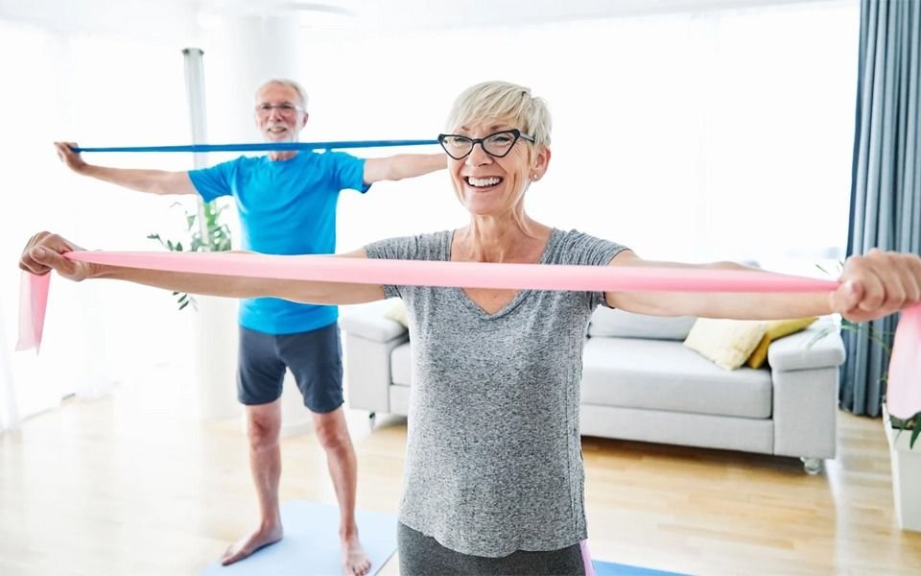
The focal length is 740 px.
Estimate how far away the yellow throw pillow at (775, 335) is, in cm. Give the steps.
Edge pixels: (749, 368), (808, 318)
Real size ~ 37.7 cm
Size in the image = sqrt((808 - 749)**2 + (368 - 318)**2) = 77 px
Depth = focal length * real size / size in the image = 740 * 37.7 / 77 = 362.3 cm
